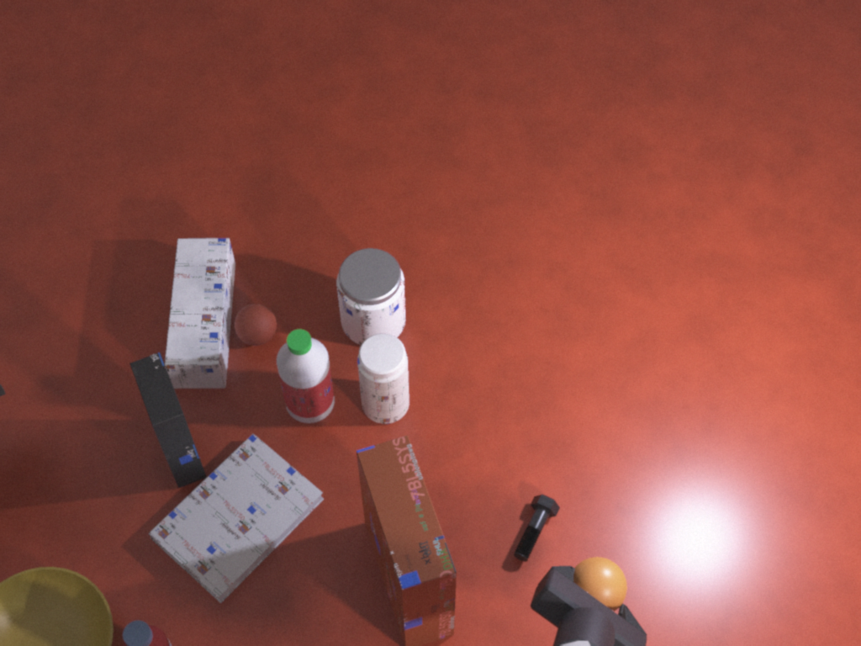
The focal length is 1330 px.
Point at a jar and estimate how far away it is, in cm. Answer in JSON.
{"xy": [371, 294], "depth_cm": 172.9}
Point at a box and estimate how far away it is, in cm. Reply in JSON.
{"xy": [200, 314], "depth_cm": 178.0}
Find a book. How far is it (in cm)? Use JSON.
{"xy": [236, 517], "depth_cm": 168.4}
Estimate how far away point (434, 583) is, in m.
1.442
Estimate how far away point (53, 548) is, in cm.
168.7
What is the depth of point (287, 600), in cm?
165.2
